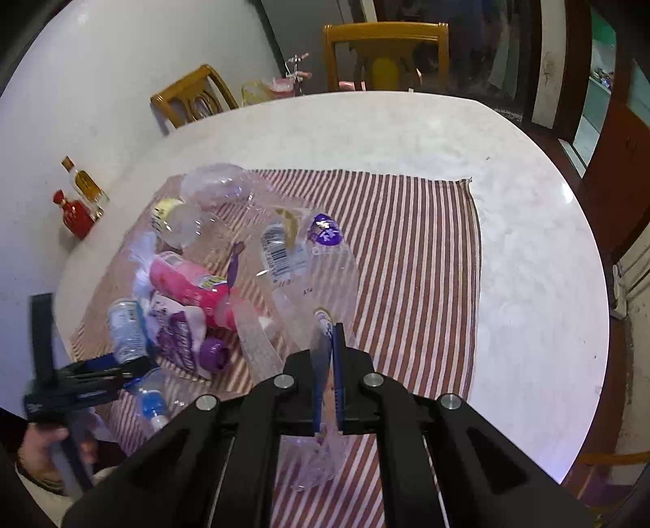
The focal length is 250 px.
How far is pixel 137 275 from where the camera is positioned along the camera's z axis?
0.270 metres

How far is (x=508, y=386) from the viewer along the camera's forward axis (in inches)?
6.09

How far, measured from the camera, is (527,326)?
6.88 inches

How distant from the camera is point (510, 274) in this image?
20.6cm

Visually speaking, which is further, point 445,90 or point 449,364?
point 445,90

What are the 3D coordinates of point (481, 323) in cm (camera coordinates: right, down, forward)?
(13.7, 5.0, 19.0)

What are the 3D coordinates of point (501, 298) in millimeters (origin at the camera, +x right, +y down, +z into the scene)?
(166, 29, 197)

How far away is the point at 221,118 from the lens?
63.3cm

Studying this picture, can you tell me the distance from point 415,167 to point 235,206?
0.876 ft

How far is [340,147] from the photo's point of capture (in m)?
0.373

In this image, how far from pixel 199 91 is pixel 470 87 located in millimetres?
2542

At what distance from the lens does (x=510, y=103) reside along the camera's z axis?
63.23 inches

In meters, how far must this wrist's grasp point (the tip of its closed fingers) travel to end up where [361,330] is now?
0.090

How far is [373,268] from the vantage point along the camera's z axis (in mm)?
243

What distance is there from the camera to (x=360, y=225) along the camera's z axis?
0.902 ft

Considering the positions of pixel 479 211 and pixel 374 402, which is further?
pixel 479 211

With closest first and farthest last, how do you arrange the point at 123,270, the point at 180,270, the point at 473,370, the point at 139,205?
the point at 473,370, the point at 180,270, the point at 123,270, the point at 139,205

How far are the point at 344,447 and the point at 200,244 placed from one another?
305mm

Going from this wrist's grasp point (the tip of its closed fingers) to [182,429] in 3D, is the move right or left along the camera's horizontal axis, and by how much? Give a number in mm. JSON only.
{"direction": "left", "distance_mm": 44}

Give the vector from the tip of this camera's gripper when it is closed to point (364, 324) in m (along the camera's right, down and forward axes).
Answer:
(0.031, 0.013, 0.087)

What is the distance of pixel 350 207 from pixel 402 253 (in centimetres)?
9.0

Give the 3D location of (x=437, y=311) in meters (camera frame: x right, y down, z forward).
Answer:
(0.098, 0.039, 0.207)

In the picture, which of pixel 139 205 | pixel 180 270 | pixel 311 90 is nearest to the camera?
pixel 180 270

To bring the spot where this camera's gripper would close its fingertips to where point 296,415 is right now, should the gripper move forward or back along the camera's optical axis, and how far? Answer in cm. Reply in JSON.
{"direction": "back", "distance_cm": 6.3}

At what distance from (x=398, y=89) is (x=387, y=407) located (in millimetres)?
850

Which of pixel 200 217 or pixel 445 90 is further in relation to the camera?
pixel 445 90

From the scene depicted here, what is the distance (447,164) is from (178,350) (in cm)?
41.1
